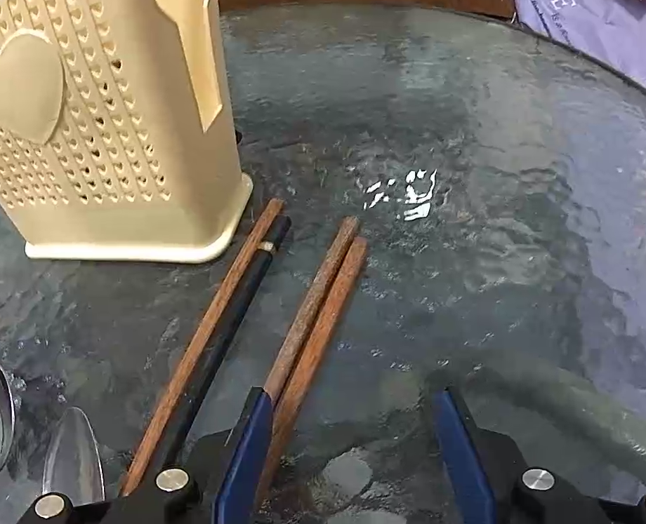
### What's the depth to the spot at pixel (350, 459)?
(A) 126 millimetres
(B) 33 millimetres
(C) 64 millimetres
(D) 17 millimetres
A

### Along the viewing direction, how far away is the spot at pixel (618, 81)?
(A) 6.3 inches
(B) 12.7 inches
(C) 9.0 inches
B

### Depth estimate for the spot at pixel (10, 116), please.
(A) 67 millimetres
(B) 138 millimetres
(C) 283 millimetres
B

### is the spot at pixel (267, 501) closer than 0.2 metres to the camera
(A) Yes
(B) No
A

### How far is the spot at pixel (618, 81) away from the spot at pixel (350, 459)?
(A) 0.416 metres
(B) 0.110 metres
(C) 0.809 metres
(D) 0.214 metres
A

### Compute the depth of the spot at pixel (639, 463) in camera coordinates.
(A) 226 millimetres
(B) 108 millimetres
B

